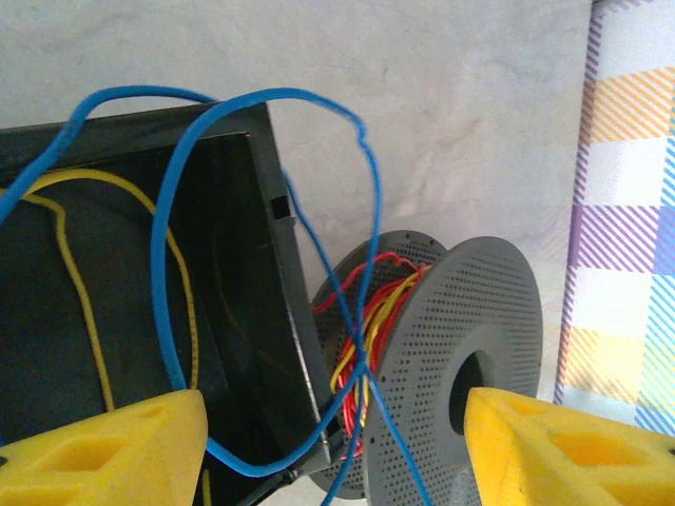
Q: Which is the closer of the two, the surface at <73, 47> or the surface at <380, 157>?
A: surface at <73, 47>
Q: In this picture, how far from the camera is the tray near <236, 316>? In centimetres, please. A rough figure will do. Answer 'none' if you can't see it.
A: 18
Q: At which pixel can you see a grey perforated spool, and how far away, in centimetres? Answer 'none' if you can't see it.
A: <475, 316>, 25 cm
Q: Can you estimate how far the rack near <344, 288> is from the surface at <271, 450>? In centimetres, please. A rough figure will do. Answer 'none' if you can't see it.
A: none
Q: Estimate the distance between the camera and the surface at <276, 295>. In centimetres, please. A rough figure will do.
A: 14
